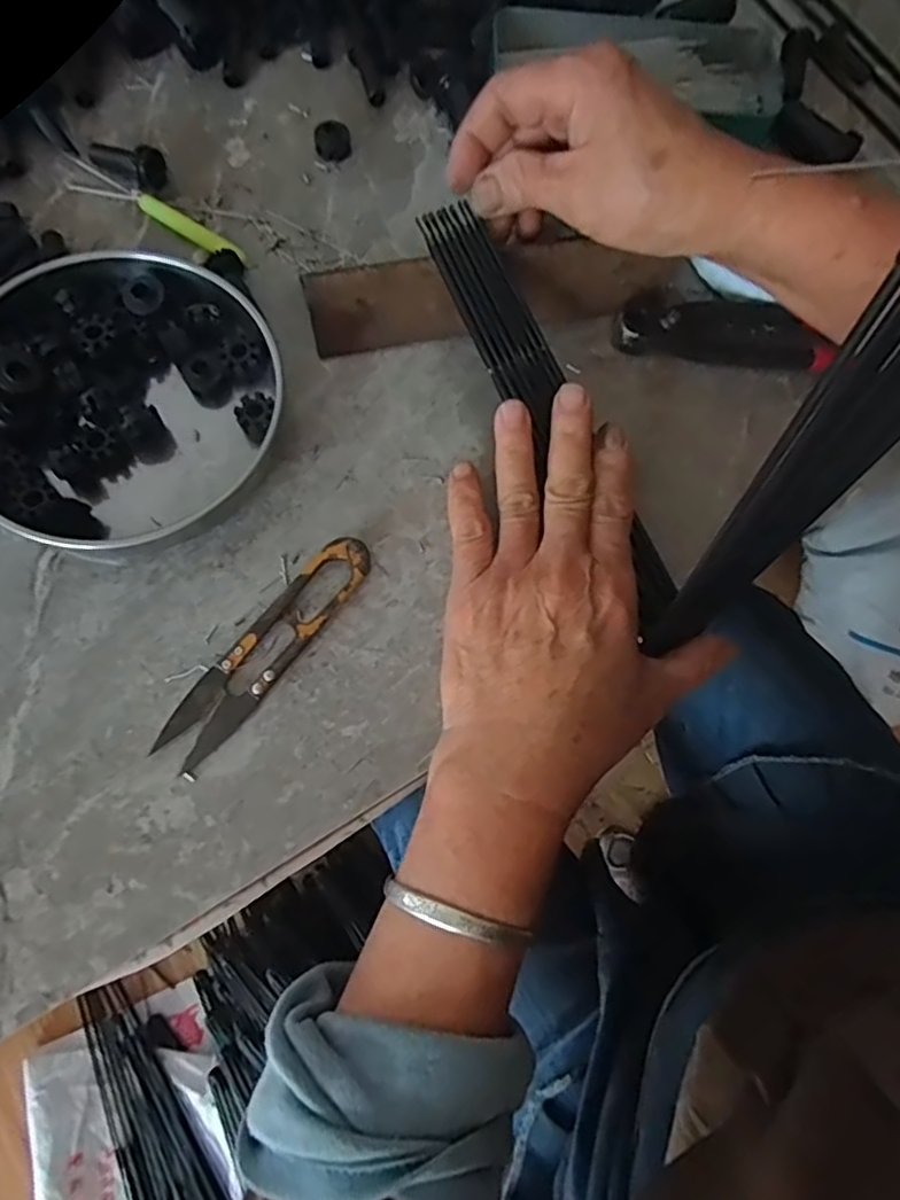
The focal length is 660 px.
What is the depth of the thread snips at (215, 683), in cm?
28.1
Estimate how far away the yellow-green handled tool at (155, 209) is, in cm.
33.8
